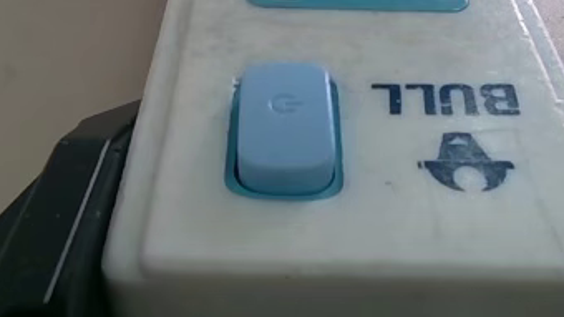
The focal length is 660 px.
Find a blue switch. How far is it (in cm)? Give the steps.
Location: (287, 141)
Opposite edges: (233, 129), (335, 129)
Apparent span = 335 - 233 = 102 px
Physical span: about 1.1 cm
Depth = focal length * physical span / apparent span = 660 * 1.1 / 102 = 7.1 cm
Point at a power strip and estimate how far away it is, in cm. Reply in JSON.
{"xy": [372, 214], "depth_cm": 6.7}
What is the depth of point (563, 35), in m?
0.145
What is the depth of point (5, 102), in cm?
12.7
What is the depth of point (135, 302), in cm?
6.6
